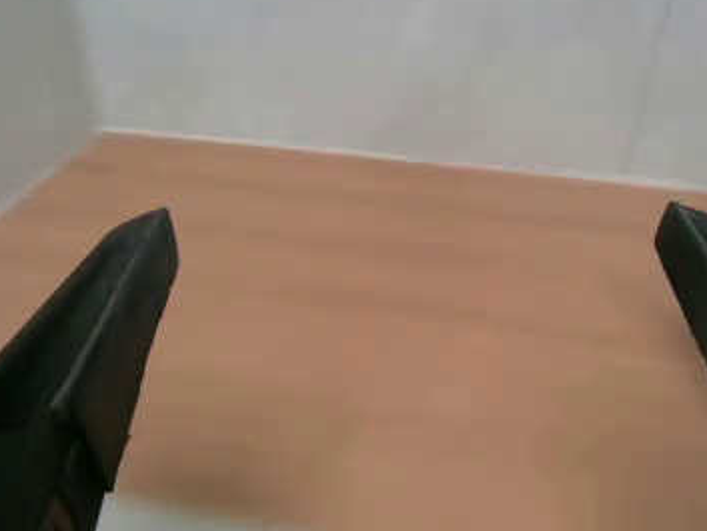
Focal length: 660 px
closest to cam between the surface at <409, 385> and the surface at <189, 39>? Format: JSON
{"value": "surface at <409, 385>"}
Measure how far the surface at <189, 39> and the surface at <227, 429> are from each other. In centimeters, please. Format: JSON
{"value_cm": 58.1}
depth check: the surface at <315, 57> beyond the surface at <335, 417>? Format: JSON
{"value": true}
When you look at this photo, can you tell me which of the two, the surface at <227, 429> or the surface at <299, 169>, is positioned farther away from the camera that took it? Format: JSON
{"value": "surface at <299, 169>"}
